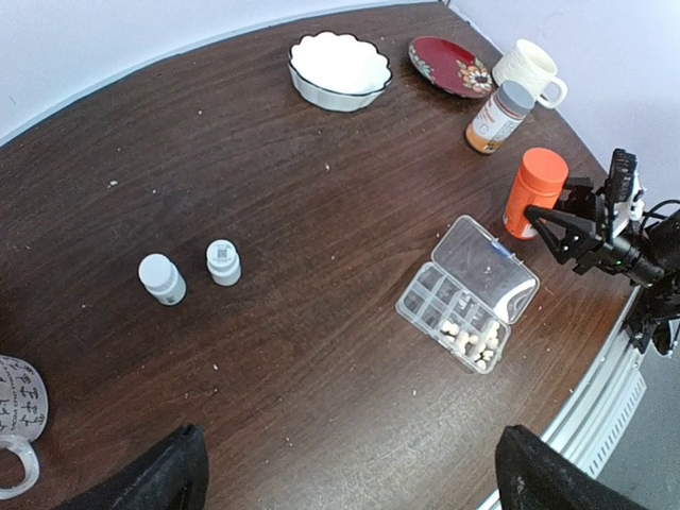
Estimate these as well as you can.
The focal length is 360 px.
Q: How far does the point at column 139, row 429 sit from the point at column 330, row 460?
Options: 7.1 inches | 3.4 inches
A: 7.1 inches
Q: what is distance of the point at column 139, row 429 to the camera
Options: 4.9 inches | 10.5 inches
A: 10.5 inches
Q: Next, the distance between the point at column 635, row 177 and the point at column 387, row 282.
Options: 11.4 inches | 6.2 inches
A: 11.4 inches
Q: Check if the point at column 330, row 460 is closer to camera than the point at column 275, row 211.
Options: Yes | No
A: Yes
Q: how far apart the point at column 563, row 385 and the point at column 275, row 211
Options: 16.2 inches | 34.2 inches
A: 16.2 inches
Q: What's the difference between how far the point at column 374, row 63 is and how far the point at column 387, row 282 is from the camera?
Options: 3.0 inches | 1.5 inches | 5.7 inches
A: 3.0 inches
Q: What's the z-distance of the point at column 563, row 385 from the camera?
Options: 15.2 inches | 27.6 inches
A: 15.2 inches
